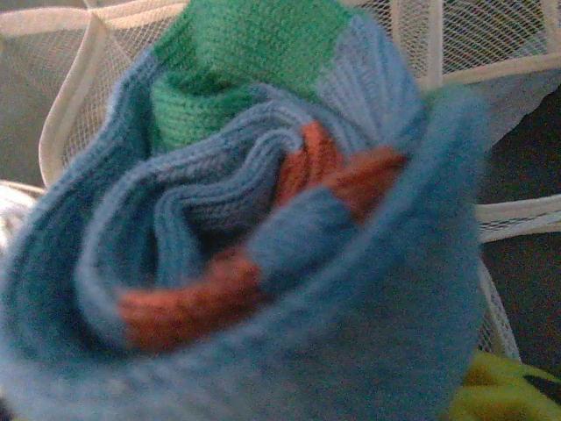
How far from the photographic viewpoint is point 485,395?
59 millimetres

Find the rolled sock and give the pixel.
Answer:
(263,255)

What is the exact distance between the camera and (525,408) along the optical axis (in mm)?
56

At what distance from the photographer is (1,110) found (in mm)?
153

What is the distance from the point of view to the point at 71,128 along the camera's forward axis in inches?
5.11
